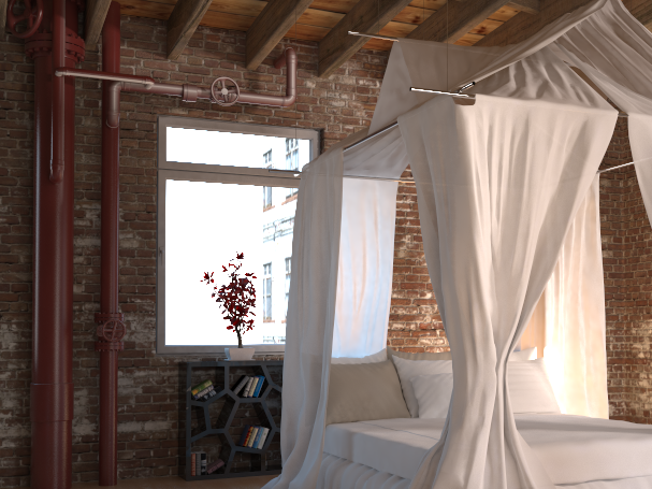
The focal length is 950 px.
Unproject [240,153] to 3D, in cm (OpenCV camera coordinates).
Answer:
(-65, -70, 760)

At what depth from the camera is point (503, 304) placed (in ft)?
13.8

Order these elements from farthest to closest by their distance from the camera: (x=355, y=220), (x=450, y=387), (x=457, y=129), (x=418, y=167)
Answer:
(x=355, y=220) > (x=450, y=387) > (x=418, y=167) > (x=457, y=129)

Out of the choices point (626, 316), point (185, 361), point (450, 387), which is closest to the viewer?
point (450, 387)

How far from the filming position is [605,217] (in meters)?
8.58

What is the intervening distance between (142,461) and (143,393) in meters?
0.49

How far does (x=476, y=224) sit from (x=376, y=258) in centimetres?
232

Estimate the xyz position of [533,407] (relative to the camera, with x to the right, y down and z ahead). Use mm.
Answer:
(1409, 1109, 6280)

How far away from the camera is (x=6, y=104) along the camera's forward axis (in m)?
7.00

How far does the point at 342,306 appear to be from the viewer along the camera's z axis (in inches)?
248

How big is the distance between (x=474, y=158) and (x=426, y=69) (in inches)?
41.9

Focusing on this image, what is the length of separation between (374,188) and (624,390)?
3.62m

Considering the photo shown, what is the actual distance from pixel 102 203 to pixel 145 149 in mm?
591

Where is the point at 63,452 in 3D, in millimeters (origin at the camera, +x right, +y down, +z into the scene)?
(-1743, 1411, 6610)

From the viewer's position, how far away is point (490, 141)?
4224 mm

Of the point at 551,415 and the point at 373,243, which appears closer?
the point at 551,415

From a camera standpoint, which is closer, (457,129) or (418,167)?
(457,129)

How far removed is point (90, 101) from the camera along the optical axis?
718cm

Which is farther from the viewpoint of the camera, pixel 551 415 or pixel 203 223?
pixel 203 223

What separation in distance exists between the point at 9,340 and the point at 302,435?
2.32 meters

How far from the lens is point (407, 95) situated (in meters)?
5.55

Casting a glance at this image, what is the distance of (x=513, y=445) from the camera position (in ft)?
13.5

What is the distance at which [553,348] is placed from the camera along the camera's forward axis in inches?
261
